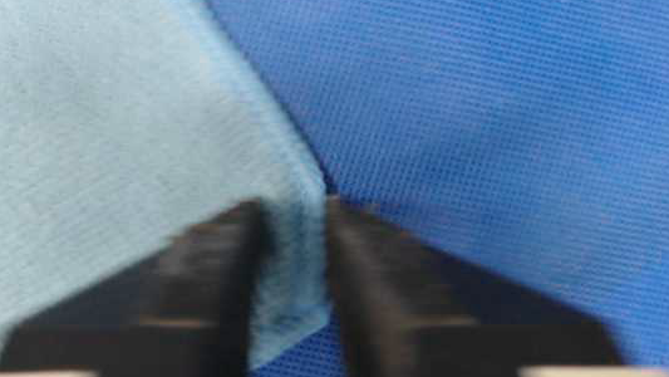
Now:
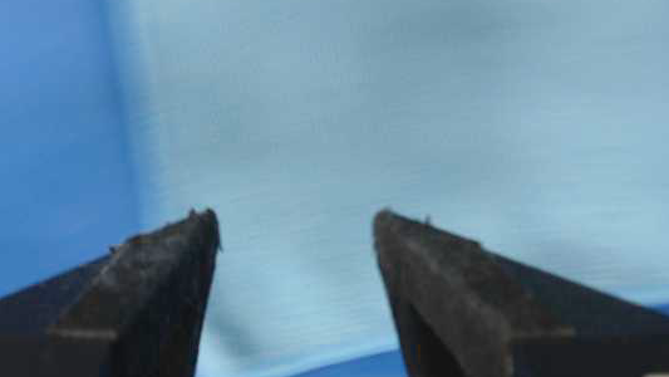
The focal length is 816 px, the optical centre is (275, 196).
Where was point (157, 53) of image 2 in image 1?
out of view
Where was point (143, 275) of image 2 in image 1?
on the gripper
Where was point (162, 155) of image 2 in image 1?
out of view
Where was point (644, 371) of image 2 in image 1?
on the gripper
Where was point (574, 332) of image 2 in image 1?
on the gripper
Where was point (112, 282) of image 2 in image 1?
on the gripper
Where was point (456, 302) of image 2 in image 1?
on the gripper
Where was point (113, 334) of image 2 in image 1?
on the gripper
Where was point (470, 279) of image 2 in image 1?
on the gripper
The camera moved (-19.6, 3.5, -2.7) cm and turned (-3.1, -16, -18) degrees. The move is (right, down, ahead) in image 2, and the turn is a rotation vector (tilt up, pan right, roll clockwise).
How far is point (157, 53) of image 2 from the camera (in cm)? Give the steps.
In image 1: out of view, so can't triangulate
Estimated depth ~ 25.2 cm
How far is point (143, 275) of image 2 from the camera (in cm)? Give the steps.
In image 1: it moves with the camera, so can't triangulate
Estimated depth ~ 11.0 cm
